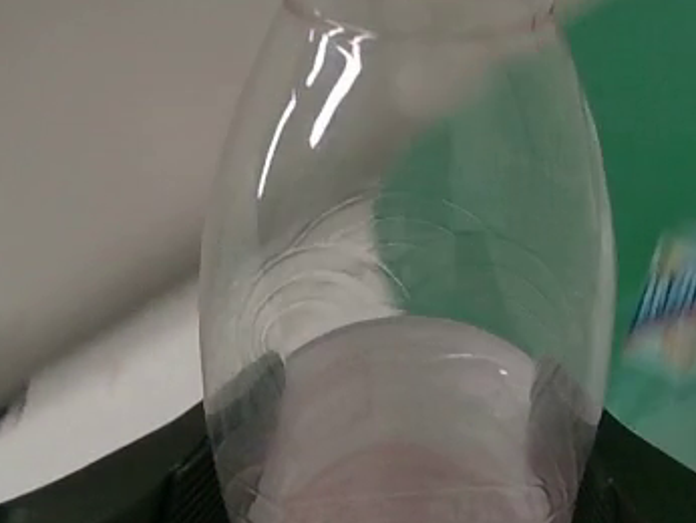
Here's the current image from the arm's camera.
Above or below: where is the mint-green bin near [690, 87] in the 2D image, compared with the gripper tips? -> The mint-green bin near [690, 87] appears above the gripper tips in the 2D image.
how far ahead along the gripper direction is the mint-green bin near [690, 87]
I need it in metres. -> About 0.277 m, forward only.
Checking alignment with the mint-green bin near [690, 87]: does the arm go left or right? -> I'm going with right.
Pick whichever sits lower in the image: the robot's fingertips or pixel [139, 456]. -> In the image, pixel [139, 456] appears lower than the robot's fingertips.
